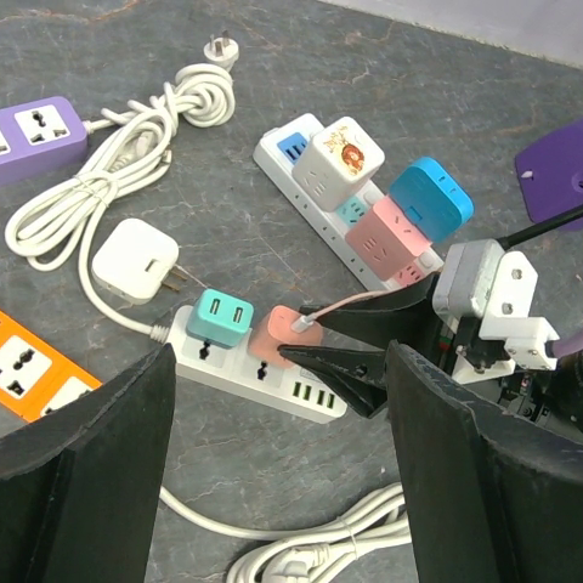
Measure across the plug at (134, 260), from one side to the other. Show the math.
Physical size: about 5.6 cm
Edges: (105, 243), (164, 278)
Apparent size = sqrt((164 - 105)^2 + (278 - 243)^2) = 69 px
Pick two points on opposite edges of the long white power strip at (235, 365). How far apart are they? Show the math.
Physical size: about 15.5 cm
Edges: (169, 333), (341, 416)
Apparent size = sqrt((341 - 169)^2 + (416 - 333)^2) = 191 px
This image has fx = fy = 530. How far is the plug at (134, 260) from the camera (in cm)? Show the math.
Distance = focal length * physical size / apparent size = 530 * 5.6 / 69 = 43.0 cm
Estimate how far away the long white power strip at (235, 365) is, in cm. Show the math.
Distance = focal length * physical size / apparent size = 530 * 15.5 / 191 = 43.0 cm
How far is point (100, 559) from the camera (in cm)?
8.5
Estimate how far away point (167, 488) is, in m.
0.40
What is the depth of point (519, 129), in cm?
72.3
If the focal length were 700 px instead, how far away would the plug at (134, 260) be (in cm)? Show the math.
Distance = focal length * physical size / apparent size = 700 * 5.6 / 69 = 56.8 cm
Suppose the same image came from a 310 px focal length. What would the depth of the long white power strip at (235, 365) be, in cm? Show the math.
Distance = focal length * physical size / apparent size = 310 * 15.5 / 191 = 25.2 cm
